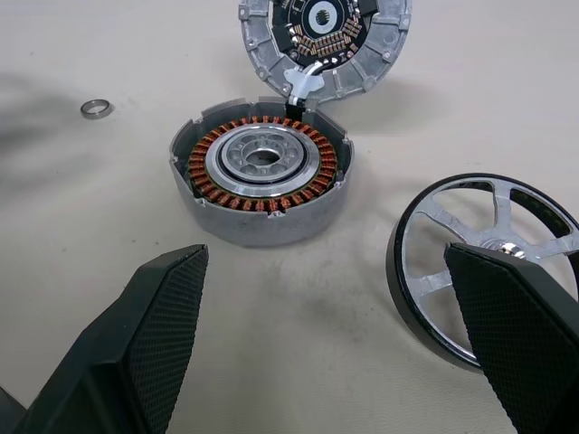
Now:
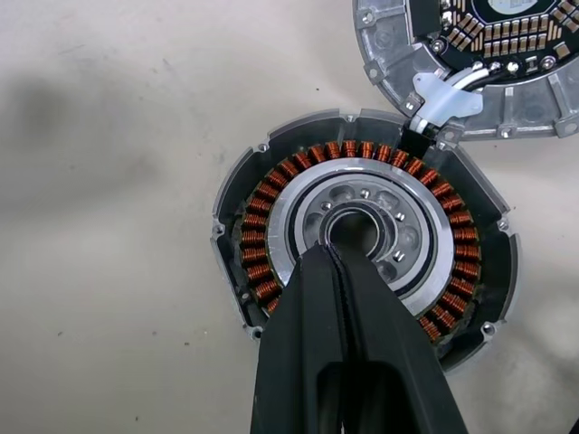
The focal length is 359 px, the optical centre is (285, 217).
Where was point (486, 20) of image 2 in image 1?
[313, 37]
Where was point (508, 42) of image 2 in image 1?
[328, 47]
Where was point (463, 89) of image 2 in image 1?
[311, 75]
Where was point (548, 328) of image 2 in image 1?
[393, 206]
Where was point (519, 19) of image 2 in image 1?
[329, 35]
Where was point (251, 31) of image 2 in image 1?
[191, 79]
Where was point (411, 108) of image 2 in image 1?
[286, 90]
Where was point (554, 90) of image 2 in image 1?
[355, 67]
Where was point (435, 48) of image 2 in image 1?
[292, 56]
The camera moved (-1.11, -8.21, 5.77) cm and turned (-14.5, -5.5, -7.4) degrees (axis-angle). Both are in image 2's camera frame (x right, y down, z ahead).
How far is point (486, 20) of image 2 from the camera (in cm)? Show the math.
Match in image 1: (313, 37)
Lens distortion: small
Without the rotation = (313, 37) rotated by (14.5, 5.5, 7.4) degrees = (391, -92)
Disparity in y = -92 - 20 = -112 px
Pixels from centre = -92 - 217 = -309 px
Depth = (focal length * move down - pixels from centre * move ahead) / disparity = (359 * (-8.21) - (-309) * 5.77) / (-112) = (-2947.39 - (-1782.93)) / (-112) = -1164.46 / (-112) = 10.4 cm
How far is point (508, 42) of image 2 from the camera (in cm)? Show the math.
Match in image 1: (328, 47)
Lens distortion: small
Without the rotation = (328, 47) rotated by (14.5, 5.5, 7.4) degrees = (407, -76)
Disparity in y = -76 - 42 = -118 px
Pixels from centre = -76 - 217 = -293 px
Depth = (focal length * move down - pixels from centre * move ahead) / disparity = (359 * (-8.21) - (-293) * 5.77) / (-118) = (-2947.39 - (-1690.61)) / (-118) = -1256.78 / (-118) = 10.7 cm
